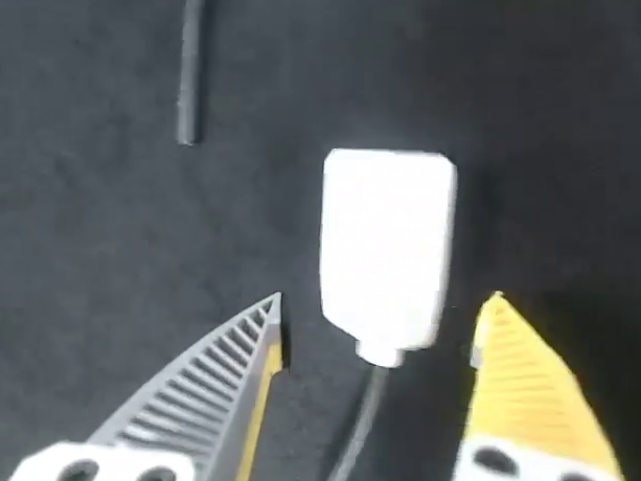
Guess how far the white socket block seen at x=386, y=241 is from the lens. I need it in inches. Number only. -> 4.4
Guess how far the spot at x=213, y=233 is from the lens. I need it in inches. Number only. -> 5.9
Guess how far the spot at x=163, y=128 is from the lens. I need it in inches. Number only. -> 5.9
